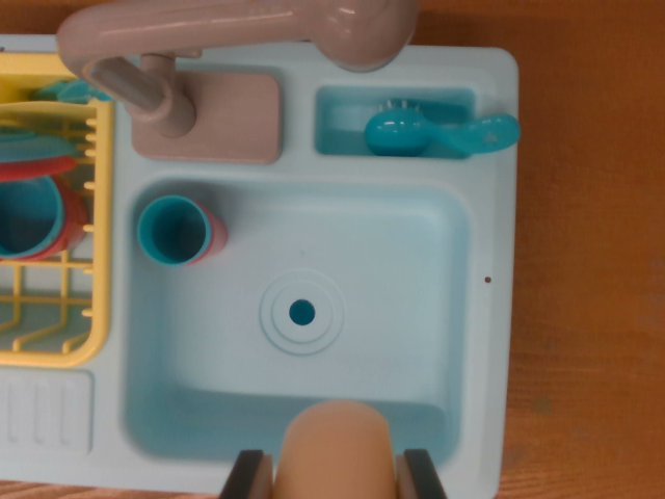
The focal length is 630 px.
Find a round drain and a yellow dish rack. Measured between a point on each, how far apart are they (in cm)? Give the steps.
Round drain: pixel (301, 304), depth ≈ 43.8 cm
Yellow dish rack: pixel (56, 326), depth ≈ 42.6 cm
Offset in the image plane ≈ 16.3 cm
Depth offset = 43.8 − 42.6 = 1.2 cm
Distance = √(offset in the image plane² + depth offset²) = √(16.3² + 1.2²) = 16.3 cm
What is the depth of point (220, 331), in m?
0.440
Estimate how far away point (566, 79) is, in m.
0.455
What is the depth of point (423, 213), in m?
0.431
